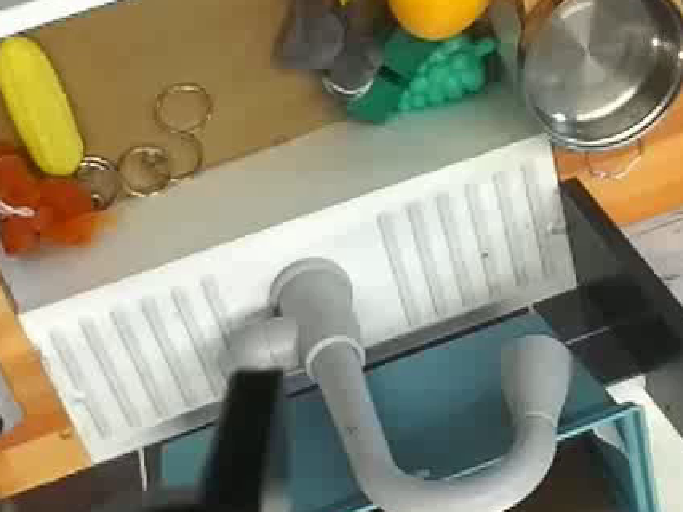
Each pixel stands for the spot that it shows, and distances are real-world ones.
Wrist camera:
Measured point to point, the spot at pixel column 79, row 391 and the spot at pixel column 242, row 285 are 110 millimetres apart.
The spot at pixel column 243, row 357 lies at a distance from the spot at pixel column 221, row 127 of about 145 millimetres.
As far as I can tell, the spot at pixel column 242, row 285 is 661 millimetres from the camera.
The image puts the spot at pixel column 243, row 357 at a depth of 657 millimetres.
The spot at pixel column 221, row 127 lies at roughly 711 millimetres from the camera.
